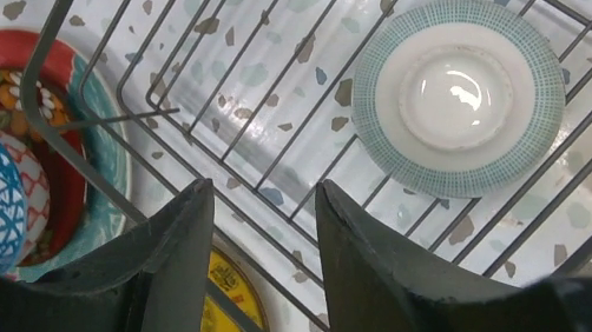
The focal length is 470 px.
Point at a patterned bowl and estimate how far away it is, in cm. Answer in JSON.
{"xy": [460, 98], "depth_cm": 20.8}
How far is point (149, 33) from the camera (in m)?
0.35
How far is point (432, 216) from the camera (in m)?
0.29
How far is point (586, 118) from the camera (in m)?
0.26
